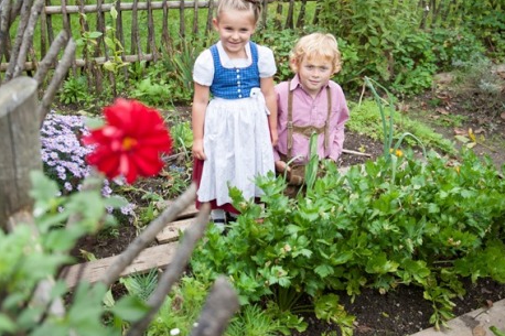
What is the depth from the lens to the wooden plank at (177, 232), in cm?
321.1
